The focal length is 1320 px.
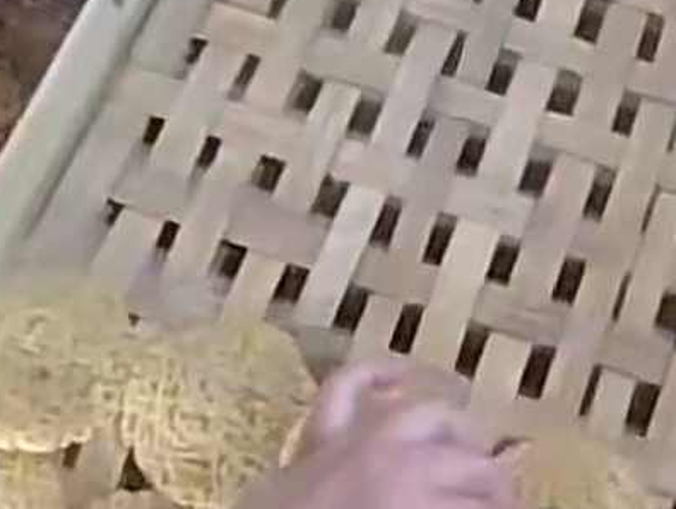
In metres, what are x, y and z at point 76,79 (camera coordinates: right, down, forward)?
(-0.115, -0.077, 0.615)

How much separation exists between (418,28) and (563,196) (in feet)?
0.351

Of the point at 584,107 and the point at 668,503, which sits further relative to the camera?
the point at 584,107

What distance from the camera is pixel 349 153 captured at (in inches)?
23.55

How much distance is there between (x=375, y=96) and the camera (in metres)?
0.609

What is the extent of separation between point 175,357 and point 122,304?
0.036 meters

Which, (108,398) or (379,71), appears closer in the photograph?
(108,398)

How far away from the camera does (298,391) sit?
53.8 cm

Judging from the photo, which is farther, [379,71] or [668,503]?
[379,71]

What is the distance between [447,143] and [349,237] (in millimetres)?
64

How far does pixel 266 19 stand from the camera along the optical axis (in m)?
0.630

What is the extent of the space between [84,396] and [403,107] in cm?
19.0

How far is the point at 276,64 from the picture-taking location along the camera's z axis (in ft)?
2.033

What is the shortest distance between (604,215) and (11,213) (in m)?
0.257

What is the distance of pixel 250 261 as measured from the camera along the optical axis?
0.581m

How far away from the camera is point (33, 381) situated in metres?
0.548

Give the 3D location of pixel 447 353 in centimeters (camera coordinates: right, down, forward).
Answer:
(4.6, 4.2, 55.6)

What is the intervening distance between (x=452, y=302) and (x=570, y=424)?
0.074 m

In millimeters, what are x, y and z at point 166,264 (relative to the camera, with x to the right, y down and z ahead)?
(-72, 5, 580)

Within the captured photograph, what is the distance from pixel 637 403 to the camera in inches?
21.39

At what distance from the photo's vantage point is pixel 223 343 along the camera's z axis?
556mm
